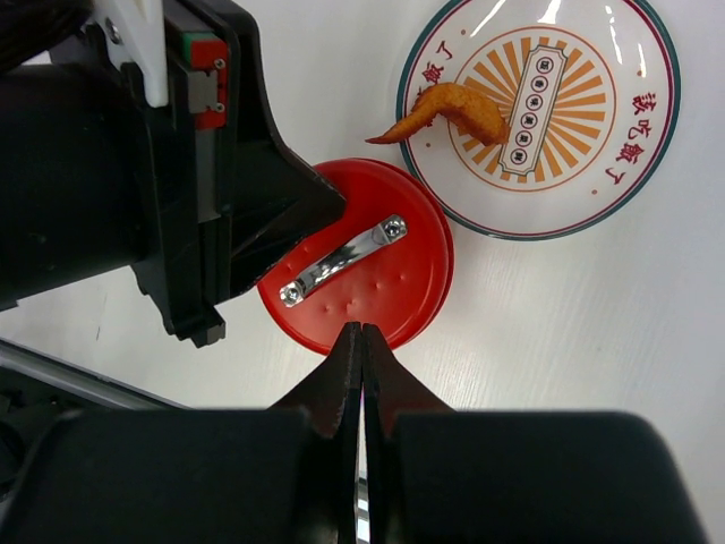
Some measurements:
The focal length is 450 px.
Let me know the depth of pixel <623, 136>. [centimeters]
32.5 centimeters
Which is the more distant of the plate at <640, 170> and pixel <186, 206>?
The plate at <640, 170>
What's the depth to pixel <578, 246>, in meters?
0.347 meters
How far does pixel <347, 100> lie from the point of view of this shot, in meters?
0.376 meters
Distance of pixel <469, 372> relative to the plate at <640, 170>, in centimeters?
20.2 centimeters
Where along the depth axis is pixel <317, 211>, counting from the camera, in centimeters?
19.7 centimeters
